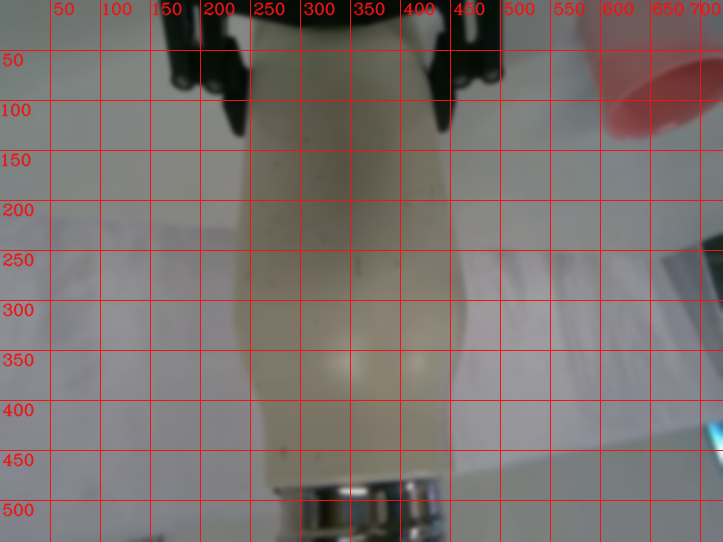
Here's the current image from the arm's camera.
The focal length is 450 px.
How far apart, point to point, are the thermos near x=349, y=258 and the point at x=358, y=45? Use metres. roughly 0.075 m
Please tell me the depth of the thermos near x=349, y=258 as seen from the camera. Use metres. Roughly 0.106 m from the viewpoint.
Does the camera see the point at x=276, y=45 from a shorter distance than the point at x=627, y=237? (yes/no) Yes.
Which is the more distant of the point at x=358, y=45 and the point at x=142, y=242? The point at x=142, y=242 lies farther out.
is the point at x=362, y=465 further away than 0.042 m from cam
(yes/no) Yes.
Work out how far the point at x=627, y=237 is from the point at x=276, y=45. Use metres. Best guess: 0.753 m.
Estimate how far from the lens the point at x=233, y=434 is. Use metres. Looks like 0.491 m.
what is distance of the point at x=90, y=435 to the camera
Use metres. 0.441 m or so.
